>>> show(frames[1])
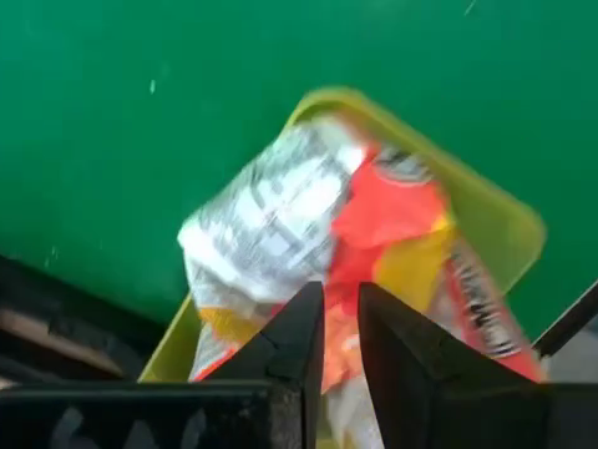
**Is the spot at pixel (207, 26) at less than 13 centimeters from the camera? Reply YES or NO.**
NO

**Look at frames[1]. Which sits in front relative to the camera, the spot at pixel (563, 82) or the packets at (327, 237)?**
packets at (327, 237)

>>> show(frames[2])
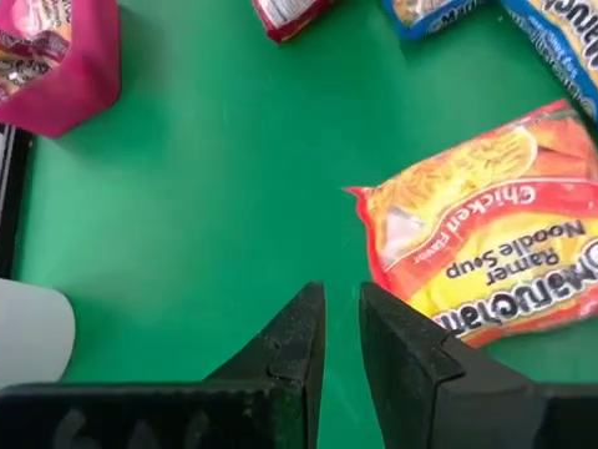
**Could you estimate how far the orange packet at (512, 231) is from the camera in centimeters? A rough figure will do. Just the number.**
19

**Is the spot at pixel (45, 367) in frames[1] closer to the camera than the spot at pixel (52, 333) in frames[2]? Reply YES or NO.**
YES

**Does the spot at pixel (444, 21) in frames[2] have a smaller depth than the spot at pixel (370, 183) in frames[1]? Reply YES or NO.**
NO

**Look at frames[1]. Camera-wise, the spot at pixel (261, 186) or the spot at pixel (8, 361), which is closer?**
spot at pixel (261, 186)

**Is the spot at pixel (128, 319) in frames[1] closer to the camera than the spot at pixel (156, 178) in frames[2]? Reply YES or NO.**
YES

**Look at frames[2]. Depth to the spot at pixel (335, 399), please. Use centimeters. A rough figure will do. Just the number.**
23

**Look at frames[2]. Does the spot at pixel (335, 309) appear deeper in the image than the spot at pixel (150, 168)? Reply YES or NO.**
NO

